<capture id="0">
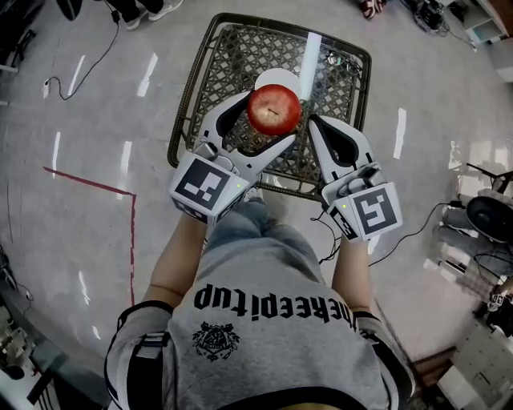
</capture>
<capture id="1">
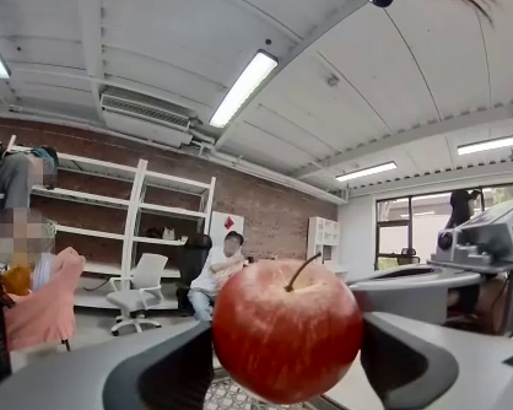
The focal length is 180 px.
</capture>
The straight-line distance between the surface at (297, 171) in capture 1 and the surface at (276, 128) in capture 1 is 4.4 feet.
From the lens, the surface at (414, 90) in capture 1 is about 4.4 feet away.
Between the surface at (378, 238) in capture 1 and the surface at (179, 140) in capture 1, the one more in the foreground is the surface at (179, 140) in capture 1.
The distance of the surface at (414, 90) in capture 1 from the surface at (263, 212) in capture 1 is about 9.4 feet.
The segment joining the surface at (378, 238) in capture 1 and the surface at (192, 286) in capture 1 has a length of 13.5 feet.
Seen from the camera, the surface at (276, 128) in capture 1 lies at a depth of 8.2 feet.
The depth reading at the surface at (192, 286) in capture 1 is 5.1 feet.
